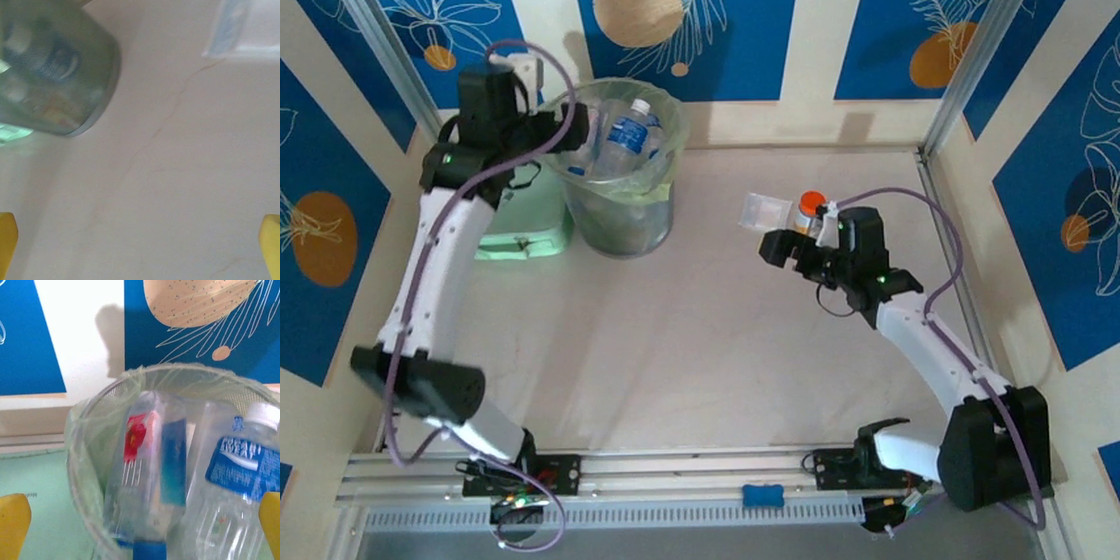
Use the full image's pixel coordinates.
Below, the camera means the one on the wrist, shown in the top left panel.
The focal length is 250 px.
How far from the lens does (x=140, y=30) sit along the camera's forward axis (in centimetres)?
39.2

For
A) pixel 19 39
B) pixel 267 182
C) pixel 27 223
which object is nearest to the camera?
pixel 267 182

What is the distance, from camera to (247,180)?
23.9 centimetres

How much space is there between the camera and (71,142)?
1.408 feet

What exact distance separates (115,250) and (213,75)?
0.25 meters

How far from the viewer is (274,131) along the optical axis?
0.23 meters

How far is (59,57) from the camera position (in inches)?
12.21

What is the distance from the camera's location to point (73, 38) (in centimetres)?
32.6

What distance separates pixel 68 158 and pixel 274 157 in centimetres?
31.7

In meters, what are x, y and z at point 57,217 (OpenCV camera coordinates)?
(-0.136, 0.128, 0.402)

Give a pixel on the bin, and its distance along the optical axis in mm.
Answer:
(61,69), 315 mm

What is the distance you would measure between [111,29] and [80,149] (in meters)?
0.22

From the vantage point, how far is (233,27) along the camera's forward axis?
0.29 meters

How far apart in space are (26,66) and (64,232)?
0.824 feet

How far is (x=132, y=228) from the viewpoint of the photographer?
0.31 metres

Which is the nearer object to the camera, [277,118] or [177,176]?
[277,118]

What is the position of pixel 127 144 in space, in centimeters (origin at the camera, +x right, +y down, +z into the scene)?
(-1.9, 0.6, 34.7)
